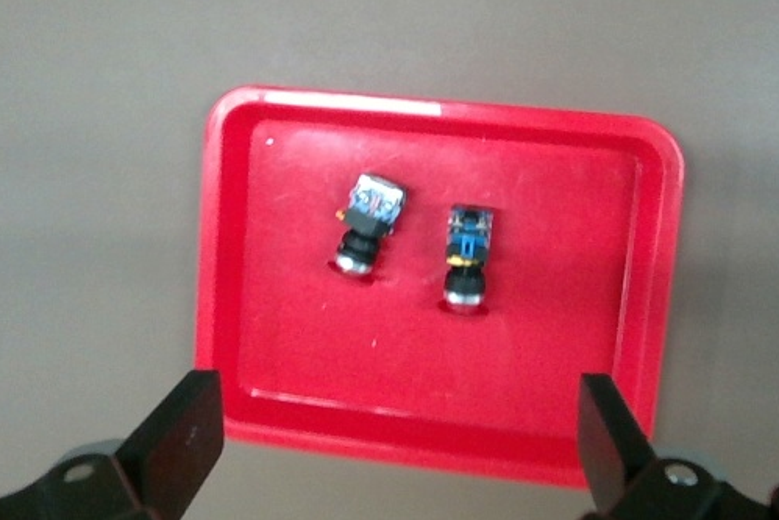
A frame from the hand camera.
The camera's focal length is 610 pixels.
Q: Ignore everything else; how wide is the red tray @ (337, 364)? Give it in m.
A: 0.333
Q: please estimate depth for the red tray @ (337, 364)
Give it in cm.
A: 46.4
